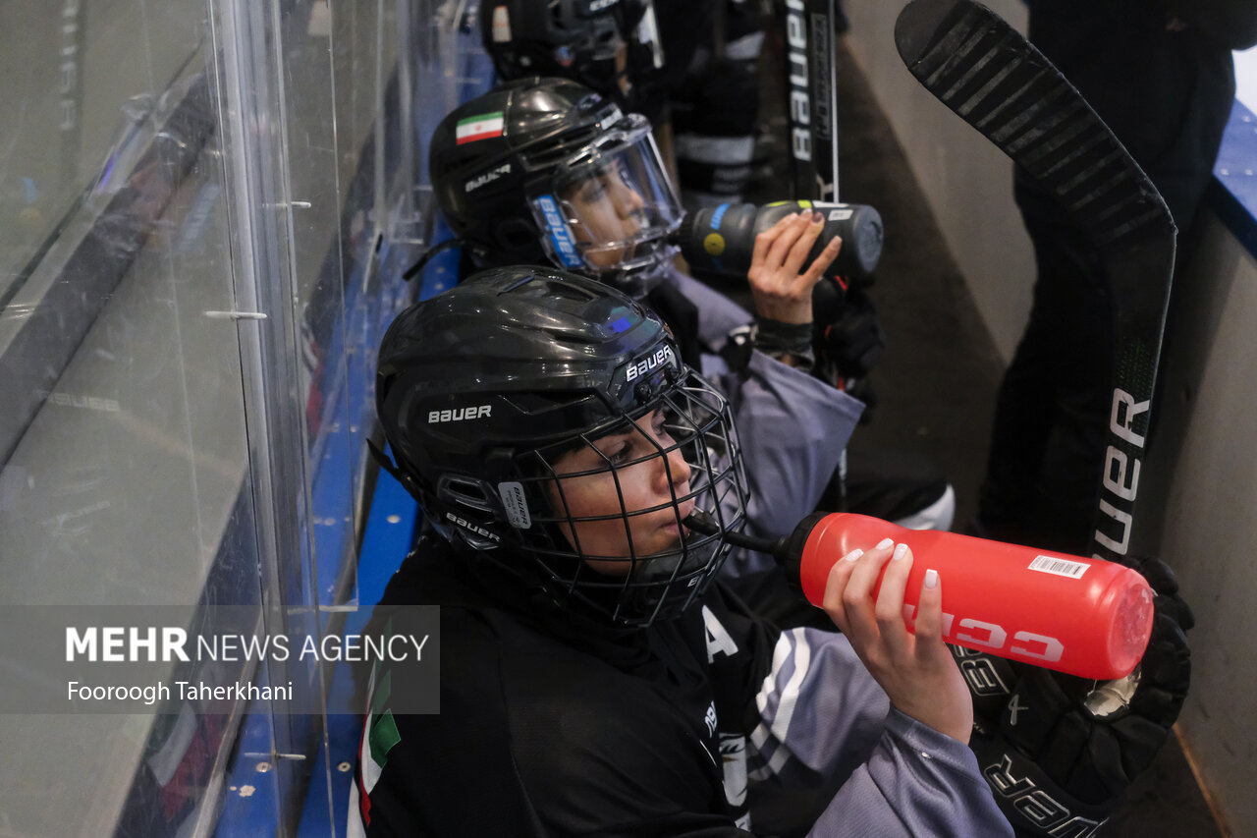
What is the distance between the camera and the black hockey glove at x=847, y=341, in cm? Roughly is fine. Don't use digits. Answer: One hundred seventy-two centimetres
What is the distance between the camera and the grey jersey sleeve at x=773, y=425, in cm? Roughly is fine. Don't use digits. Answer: One hundred forty-eight centimetres
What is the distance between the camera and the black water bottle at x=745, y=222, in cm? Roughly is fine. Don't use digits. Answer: One hundred fifty-seven centimetres
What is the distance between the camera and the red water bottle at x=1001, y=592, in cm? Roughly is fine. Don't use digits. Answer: One hundred five centimetres
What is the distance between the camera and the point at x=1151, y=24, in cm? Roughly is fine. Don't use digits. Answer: One hundred fifty-seven centimetres
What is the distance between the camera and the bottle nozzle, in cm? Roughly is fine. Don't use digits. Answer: One hundred seventeen centimetres
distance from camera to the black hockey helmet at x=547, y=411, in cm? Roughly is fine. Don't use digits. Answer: One hundred thirteen centimetres
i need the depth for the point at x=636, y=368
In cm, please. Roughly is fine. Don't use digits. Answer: One hundred sixteen centimetres
